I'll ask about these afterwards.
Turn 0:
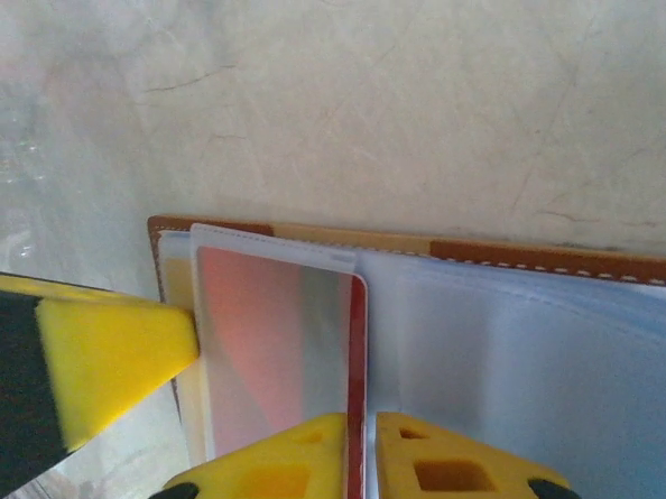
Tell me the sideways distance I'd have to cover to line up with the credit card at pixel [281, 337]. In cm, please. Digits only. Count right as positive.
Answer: -2.1
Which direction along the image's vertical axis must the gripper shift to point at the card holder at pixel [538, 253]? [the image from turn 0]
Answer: up
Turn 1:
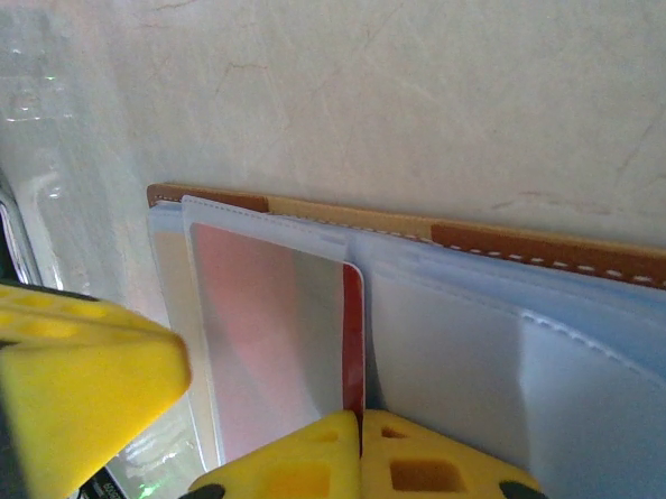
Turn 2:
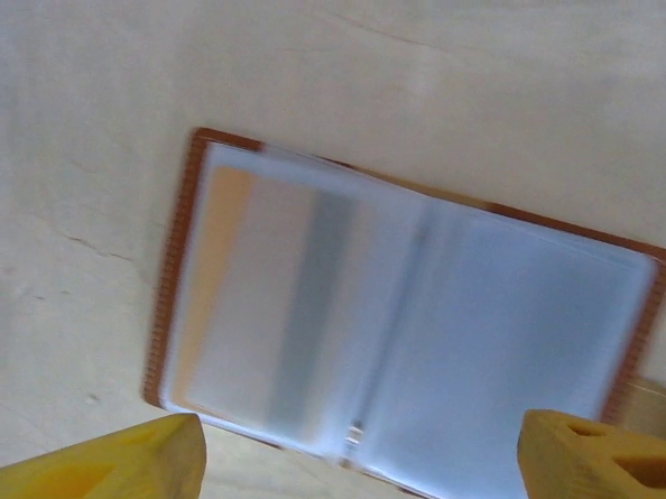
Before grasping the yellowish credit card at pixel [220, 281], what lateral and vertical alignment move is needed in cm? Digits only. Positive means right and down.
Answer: [-4.8, -0.1]
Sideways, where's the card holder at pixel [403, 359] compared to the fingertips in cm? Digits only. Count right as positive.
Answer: 1.5
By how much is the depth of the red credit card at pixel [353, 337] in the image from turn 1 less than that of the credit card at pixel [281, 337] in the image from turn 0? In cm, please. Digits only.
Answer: 3.1
